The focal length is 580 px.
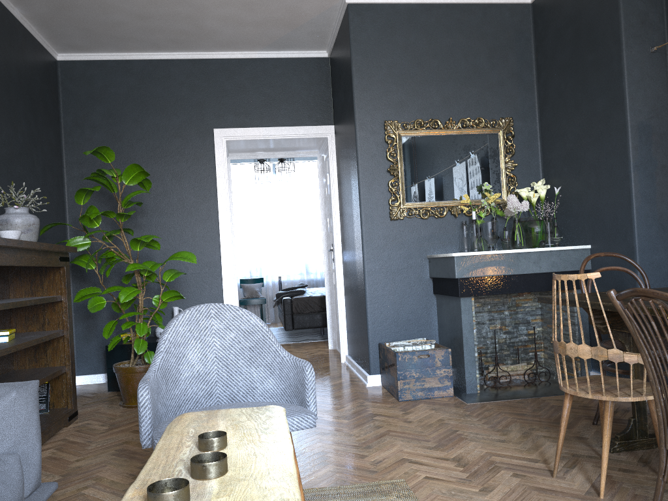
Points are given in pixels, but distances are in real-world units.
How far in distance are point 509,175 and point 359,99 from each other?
1.32 meters

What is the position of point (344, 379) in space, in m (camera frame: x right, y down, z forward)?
(0.09, 0.98, 4.71)

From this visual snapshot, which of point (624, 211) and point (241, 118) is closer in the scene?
point (624, 211)

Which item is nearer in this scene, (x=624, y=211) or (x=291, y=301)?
(x=624, y=211)

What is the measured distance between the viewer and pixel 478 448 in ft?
9.29

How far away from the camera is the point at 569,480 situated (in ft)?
7.77

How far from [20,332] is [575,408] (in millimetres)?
3582

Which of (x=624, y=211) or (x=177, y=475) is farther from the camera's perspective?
(x=624, y=211)

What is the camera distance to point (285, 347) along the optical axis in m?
6.85

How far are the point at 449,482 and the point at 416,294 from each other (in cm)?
218

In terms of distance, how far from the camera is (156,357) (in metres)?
2.16

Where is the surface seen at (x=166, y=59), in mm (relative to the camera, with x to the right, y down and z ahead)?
(-1559, -1863, 5388)

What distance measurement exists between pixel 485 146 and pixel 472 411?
84.0 inches

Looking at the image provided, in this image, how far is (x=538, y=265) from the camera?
3.99 meters

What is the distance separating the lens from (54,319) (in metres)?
3.90

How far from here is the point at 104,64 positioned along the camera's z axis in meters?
5.31

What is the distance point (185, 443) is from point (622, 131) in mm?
3358

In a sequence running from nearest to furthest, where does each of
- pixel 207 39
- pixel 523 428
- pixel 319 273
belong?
pixel 523 428 < pixel 207 39 < pixel 319 273

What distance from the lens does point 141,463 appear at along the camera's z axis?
2.91 m

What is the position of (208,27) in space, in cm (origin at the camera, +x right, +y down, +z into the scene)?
(-106, -196, 486)

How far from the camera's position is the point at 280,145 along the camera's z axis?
6.07 m

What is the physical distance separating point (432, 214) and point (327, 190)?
216cm

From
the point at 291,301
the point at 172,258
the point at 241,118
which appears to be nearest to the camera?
the point at 172,258
